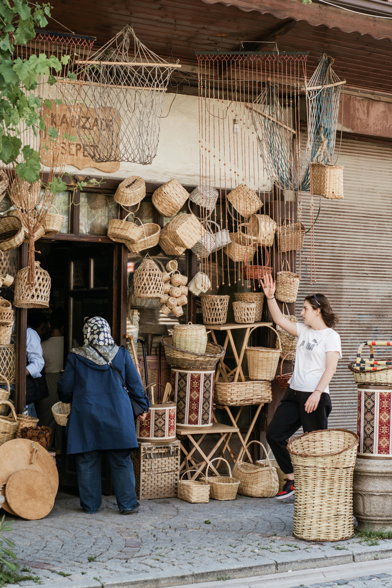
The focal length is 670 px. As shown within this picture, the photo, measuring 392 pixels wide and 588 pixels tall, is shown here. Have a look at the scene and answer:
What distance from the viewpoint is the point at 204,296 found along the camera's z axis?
7.04 m

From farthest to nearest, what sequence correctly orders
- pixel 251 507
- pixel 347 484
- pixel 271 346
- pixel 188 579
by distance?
1. pixel 271 346
2. pixel 251 507
3. pixel 347 484
4. pixel 188 579

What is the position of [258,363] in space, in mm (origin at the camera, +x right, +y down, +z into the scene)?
(652, 726, 6957)

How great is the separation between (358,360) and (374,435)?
624mm

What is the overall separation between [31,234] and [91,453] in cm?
198

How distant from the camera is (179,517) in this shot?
225 inches

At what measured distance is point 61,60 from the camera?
543 centimetres

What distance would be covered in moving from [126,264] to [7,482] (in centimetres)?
240

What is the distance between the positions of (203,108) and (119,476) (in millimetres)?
3941

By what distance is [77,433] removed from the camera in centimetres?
581

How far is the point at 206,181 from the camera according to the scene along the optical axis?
718cm

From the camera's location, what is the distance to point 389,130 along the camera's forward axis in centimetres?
818

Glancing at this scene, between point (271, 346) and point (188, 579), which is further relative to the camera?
point (271, 346)

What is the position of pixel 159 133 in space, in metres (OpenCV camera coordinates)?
(-0.34, -1.51, 6.28)

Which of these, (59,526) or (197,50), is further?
(197,50)

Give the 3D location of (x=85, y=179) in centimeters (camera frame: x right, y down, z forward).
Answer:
(-108, -111, 650)

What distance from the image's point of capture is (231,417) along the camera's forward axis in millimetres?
7023

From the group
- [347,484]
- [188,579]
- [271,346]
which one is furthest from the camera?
[271,346]

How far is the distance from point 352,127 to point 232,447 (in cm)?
397

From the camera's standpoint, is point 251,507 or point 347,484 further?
point 251,507

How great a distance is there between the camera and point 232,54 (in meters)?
6.57

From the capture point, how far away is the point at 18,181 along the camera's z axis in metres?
5.82

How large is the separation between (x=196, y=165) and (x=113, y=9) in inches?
72.7
